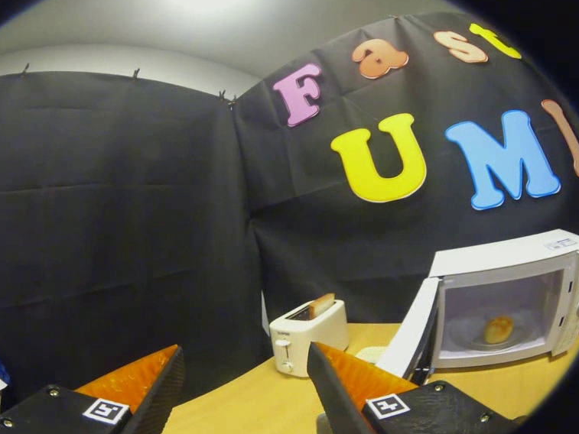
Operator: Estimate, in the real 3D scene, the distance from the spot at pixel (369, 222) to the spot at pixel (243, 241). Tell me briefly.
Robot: Best guess: 0.510 m.
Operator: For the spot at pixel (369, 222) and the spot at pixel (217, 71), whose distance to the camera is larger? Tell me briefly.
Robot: I think the spot at pixel (217, 71).
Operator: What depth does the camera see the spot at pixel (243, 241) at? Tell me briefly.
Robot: I'd say 1.014 m.
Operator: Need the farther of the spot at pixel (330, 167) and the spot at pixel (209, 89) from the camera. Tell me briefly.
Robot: Farther: the spot at pixel (209, 89)
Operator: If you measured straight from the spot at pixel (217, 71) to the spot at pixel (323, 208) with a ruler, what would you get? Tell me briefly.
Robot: 1.684 m or so.
